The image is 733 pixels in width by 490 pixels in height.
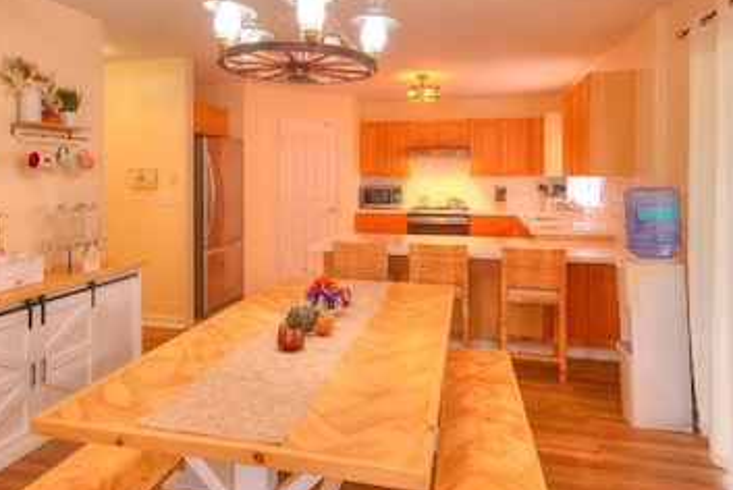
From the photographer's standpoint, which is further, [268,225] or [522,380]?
[268,225]

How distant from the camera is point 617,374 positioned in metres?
4.28

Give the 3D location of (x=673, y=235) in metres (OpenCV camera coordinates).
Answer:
(1.76, -0.05, 3.45)

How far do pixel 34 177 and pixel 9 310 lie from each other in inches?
38.3

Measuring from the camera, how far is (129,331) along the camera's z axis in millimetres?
3712

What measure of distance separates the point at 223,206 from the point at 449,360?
139 inches

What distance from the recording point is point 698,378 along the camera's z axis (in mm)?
3078

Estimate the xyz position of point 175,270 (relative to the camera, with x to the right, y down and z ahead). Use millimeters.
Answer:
(-1736, 239, 5209)

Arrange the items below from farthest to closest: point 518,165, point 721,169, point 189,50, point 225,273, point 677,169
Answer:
point 518,165
point 225,273
point 189,50
point 677,169
point 721,169

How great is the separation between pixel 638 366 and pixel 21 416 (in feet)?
10.9

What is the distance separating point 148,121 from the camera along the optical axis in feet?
16.8

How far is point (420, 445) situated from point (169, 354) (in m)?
1.08

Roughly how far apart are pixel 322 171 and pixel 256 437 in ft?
18.6

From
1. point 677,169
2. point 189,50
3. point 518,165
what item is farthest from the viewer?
point 518,165

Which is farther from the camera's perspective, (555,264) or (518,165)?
(518,165)

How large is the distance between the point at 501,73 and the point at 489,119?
4.52 feet

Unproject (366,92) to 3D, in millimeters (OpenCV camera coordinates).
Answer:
(-14, -1782, 6925)

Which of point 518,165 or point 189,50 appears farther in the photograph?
point 518,165

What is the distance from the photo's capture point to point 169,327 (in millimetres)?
5260

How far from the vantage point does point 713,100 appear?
9.70 ft

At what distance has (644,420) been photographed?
335 cm

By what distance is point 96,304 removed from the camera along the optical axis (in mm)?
3398
